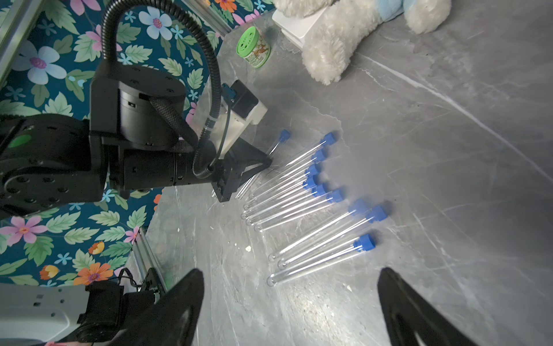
aligned with the test tube located at [361, 245] within 2 inches?

No.

Measured only along the gripper's pointing direction, how far away from the fingertips is the blue stopper located at [377, 214] in inches?

4.3

So is the blue stopper located at [377, 214] left of the fingers, or right of them?

right

What's the remaining forward stroke to the test tube located at [361, 245] in inches?

3.5

